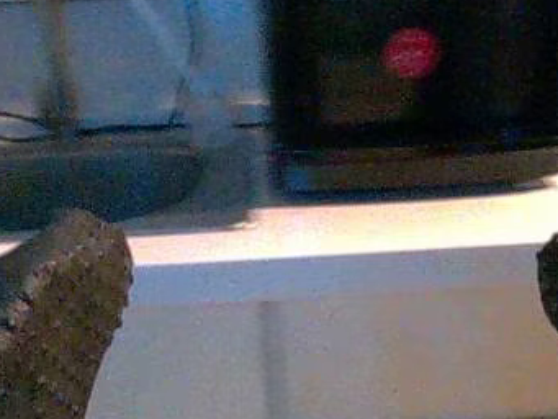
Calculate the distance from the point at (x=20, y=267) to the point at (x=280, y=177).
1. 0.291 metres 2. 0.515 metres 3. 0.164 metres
2. 0.515 metres
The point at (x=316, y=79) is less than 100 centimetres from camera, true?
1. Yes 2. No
1. Yes
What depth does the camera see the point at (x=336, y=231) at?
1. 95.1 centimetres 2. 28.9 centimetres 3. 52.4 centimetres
3. 52.4 centimetres
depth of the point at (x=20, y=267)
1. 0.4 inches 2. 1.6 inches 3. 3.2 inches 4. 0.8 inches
3. 3.2 inches
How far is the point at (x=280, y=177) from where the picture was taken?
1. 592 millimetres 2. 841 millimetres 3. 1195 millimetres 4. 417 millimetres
1. 592 millimetres
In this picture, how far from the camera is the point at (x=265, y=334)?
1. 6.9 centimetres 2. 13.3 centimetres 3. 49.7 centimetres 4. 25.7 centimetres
3. 49.7 centimetres
